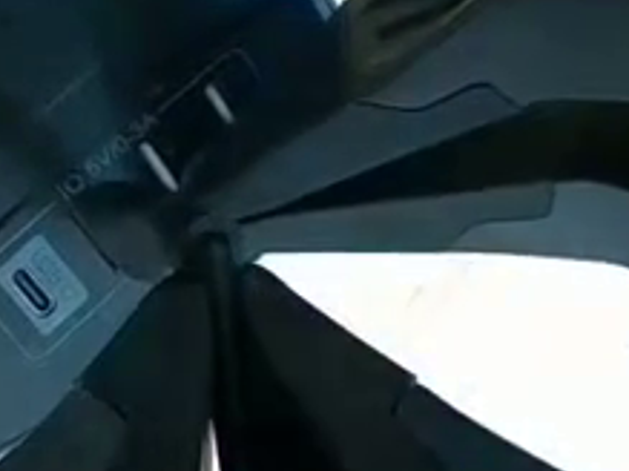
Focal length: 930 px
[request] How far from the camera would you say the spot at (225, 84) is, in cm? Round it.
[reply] 13 centimetres
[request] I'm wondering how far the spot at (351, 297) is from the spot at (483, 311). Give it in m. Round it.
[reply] 0.03 metres
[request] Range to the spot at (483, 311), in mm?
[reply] 193 millimetres
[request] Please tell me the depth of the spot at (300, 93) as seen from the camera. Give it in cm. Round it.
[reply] 13 centimetres
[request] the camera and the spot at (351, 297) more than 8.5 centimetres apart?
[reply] yes
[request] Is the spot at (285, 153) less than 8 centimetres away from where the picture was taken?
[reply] no
